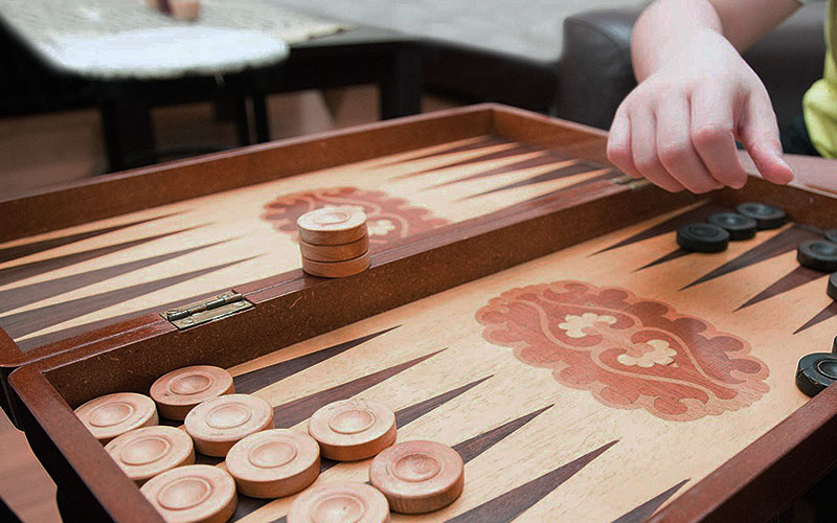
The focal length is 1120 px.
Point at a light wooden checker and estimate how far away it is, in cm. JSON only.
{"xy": [151, 451], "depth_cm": 38.0}
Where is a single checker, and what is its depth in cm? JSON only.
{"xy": [419, 476], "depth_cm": 36.7}
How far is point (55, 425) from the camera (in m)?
0.370
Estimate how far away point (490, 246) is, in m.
0.499
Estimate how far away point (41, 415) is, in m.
0.375
